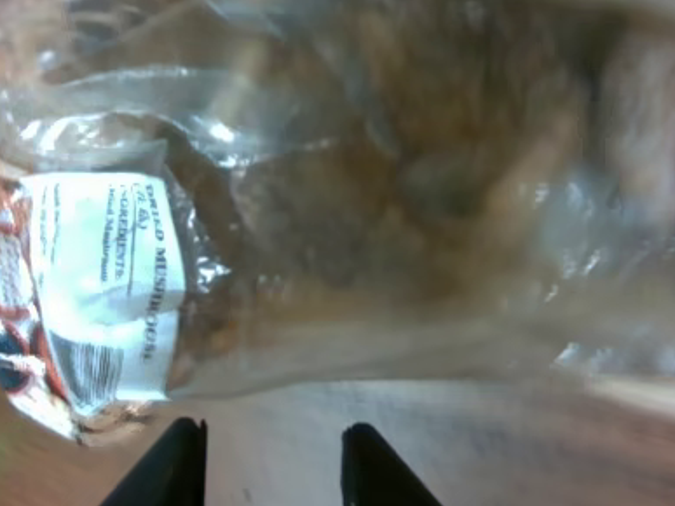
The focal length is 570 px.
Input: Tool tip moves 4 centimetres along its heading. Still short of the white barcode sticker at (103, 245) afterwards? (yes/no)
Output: No.
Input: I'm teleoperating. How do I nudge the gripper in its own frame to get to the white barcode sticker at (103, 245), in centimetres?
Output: Left by 3.2 centimetres, then up by 2.8 centimetres, then forward by 2.0 centimetres.
